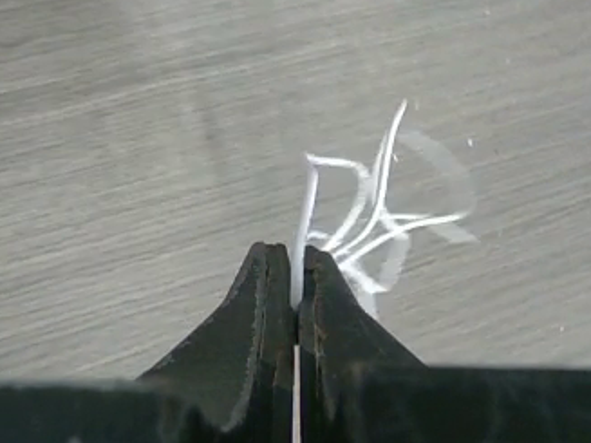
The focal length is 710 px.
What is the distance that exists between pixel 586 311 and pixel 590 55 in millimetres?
135

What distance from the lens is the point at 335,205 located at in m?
0.285

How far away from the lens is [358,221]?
0.292 m

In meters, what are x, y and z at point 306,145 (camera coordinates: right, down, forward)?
(0.004, -0.029, 0.270)

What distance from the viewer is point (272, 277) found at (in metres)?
0.119

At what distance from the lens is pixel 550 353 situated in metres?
0.363

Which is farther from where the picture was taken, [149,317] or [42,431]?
[149,317]

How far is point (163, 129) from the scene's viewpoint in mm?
250

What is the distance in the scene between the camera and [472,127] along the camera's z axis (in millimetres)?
291

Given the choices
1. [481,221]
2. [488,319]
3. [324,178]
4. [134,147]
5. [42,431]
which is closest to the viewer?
[42,431]

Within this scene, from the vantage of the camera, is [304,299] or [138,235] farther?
[138,235]

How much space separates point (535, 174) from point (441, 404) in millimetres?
297

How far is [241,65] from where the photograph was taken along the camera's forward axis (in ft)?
0.816

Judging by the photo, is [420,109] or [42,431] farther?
[420,109]

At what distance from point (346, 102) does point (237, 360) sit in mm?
194

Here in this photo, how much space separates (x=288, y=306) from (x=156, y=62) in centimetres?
15.6

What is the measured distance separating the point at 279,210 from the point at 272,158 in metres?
0.022

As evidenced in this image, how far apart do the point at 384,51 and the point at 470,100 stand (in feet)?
0.151

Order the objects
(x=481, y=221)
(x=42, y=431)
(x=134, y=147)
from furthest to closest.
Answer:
(x=481, y=221), (x=134, y=147), (x=42, y=431)

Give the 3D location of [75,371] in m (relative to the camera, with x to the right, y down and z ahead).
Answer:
(-0.085, 0.057, 0.279)

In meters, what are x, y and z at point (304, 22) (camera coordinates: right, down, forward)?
(0.003, -0.071, 0.249)

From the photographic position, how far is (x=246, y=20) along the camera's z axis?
243 mm

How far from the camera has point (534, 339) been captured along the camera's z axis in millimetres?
354
